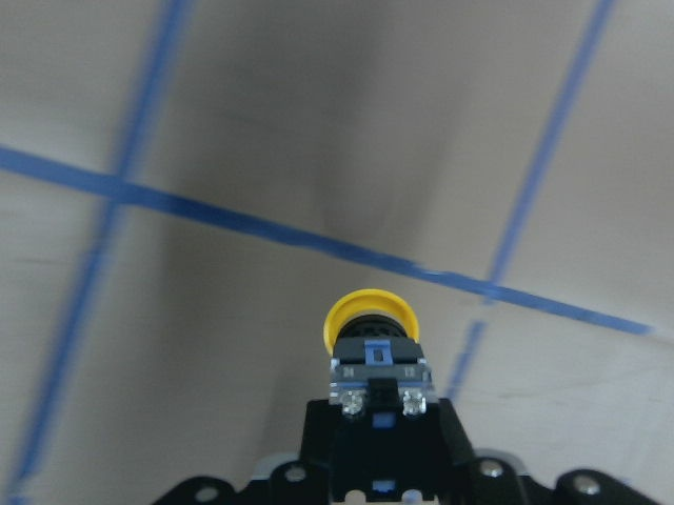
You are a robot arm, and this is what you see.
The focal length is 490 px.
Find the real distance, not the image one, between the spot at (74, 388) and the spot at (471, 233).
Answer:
24.5 centimeters.
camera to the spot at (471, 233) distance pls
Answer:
32.0 centimeters.
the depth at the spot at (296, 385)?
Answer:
29.4 centimeters.
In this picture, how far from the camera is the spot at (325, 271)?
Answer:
28.4 centimeters.
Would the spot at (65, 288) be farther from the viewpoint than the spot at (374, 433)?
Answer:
Yes.
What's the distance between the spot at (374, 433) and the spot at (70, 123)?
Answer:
18.8 centimeters.
